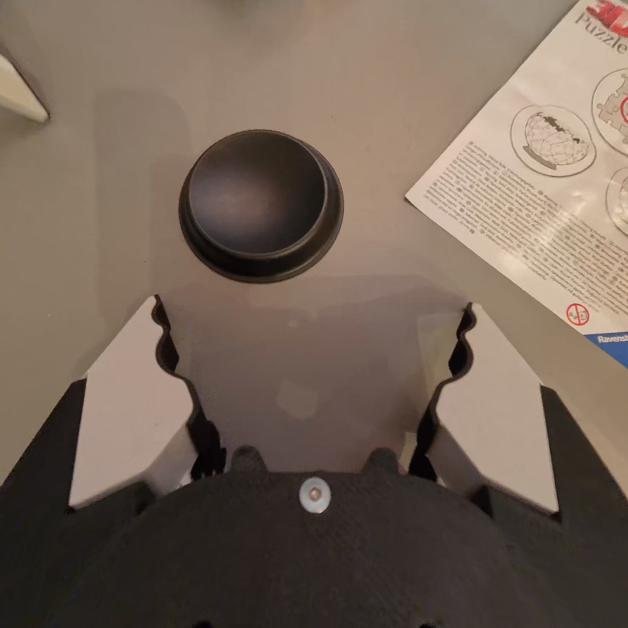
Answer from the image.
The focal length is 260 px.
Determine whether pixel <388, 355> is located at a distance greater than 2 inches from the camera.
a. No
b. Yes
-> b
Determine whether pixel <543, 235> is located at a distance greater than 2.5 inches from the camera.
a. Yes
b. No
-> a
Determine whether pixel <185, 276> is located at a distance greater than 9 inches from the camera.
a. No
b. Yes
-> a
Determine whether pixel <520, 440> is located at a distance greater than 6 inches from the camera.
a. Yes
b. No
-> b
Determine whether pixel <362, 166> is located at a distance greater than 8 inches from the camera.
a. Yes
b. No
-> b
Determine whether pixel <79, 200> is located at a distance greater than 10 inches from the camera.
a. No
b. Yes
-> a
